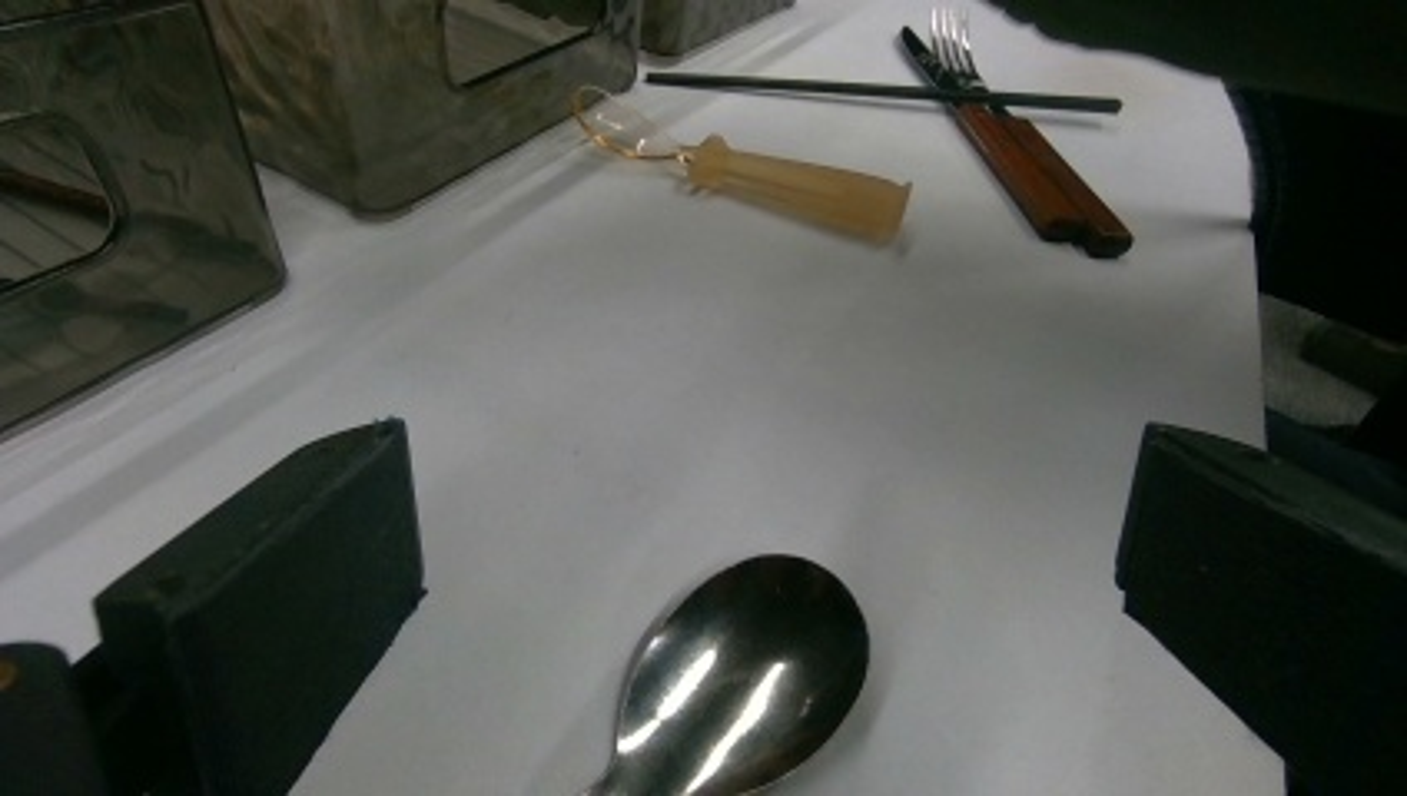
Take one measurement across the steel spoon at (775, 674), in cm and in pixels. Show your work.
Real size ≈ 4.5 cm
Edge pixels: (625, 674), (864, 674)
Apparent size = 864 - 625 = 239 px
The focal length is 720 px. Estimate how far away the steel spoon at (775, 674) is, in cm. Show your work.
Distance = focal length × real size / apparent size = 720 × 4.5 / 239 = 13.6 cm
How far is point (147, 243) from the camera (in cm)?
16.1
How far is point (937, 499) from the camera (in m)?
0.18
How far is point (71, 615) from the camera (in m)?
0.13
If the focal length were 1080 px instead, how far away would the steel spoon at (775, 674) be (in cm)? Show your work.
Distance = focal length × real size / apparent size = 1080 × 4.5 / 239 = 20.3 cm
